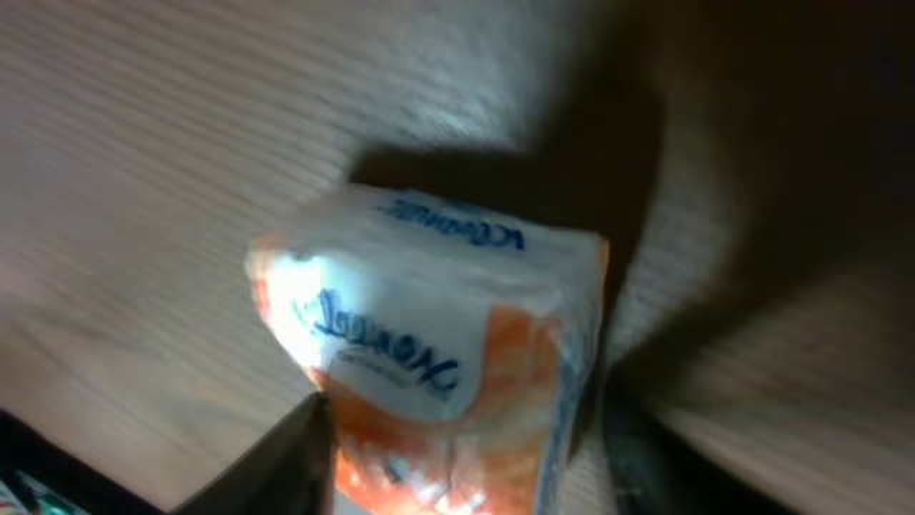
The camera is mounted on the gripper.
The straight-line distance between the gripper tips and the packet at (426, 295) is 4.3 cm.
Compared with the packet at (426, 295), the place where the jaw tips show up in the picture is lower.
